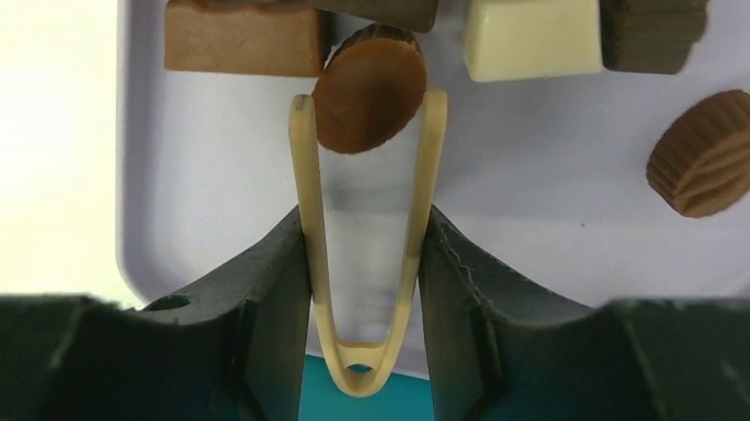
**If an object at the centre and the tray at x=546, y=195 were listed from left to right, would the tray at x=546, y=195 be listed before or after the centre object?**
After

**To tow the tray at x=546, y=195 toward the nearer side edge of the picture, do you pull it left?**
No

